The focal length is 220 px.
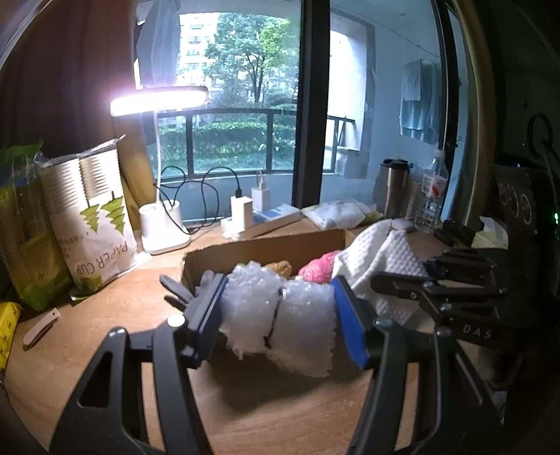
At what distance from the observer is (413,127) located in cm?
146.7

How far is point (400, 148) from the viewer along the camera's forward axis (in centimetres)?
177.0

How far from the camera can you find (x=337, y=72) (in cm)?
171.4

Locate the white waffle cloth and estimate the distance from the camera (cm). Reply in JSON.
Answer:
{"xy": [382, 256], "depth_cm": 15.5}

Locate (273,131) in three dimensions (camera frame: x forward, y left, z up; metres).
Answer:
(0.602, 0.012, 0.283)

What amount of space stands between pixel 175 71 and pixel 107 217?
45.0 cm

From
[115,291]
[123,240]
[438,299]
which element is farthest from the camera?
[123,240]

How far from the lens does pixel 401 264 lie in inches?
5.67

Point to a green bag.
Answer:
[21, 224]

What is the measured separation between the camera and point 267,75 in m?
0.514

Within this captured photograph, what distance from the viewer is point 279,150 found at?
0.634m

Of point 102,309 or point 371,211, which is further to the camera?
point 371,211

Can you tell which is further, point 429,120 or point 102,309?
point 429,120

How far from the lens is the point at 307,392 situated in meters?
0.165

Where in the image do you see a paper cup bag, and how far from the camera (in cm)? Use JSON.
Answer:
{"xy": [95, 217], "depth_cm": 23.0}

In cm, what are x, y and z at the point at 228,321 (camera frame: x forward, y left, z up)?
(9.2, 2.3, -4.5)

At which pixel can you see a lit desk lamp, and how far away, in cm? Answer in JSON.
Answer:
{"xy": [161, 224], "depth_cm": 38.9}

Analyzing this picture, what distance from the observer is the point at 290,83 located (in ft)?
1.775

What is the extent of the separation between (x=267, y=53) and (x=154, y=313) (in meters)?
0.685

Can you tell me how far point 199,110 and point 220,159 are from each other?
160 mm

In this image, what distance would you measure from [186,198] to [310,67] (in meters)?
0.528

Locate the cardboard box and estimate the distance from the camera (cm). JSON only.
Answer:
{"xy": [252, 256], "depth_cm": 30.7}
